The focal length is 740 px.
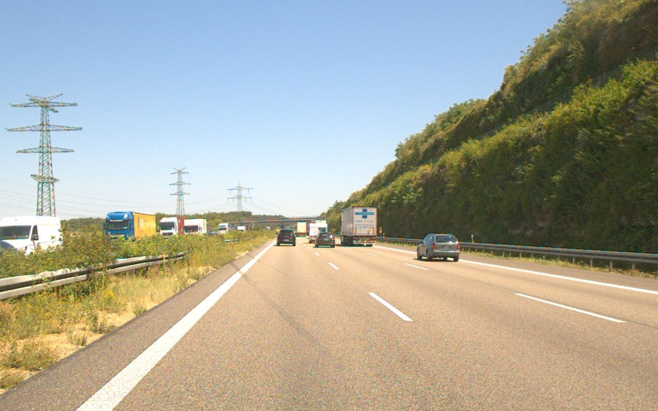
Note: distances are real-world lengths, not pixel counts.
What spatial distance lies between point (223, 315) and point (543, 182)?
37774 millimetres

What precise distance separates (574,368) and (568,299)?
362 inches

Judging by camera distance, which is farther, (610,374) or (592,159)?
(592,159)

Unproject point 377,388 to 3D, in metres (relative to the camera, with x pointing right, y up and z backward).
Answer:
(0.48, -1.73, -7.33)

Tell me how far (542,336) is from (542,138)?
42063 millimetres

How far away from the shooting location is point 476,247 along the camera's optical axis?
5330cm

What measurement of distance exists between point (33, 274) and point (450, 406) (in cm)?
846

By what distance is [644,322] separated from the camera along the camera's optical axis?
12846mm

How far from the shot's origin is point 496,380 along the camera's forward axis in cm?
768

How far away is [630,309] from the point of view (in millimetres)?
14970

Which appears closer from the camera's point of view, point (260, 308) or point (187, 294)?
point (260, 308)

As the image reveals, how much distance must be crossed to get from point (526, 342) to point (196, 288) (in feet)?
34.7

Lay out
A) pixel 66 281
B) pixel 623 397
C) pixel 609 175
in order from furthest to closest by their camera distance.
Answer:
pixel 609 175
pixel 66 281
pixel 623 397

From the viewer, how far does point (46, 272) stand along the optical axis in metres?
13.3

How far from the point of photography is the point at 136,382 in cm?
743

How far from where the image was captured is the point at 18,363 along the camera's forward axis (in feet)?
26.6

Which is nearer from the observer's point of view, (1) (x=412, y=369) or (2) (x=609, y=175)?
(1) (x=412, y=369)

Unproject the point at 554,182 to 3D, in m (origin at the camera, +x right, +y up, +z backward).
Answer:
(13.98, 1.37, -46.50)

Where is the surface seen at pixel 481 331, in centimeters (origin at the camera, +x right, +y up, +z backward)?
(239, -187, -1161)

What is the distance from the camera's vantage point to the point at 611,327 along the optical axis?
40.0 feet

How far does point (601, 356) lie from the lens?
931cm

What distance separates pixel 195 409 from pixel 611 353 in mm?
5743

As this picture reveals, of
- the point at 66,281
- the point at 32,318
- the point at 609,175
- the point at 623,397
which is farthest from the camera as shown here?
the point at 609,175
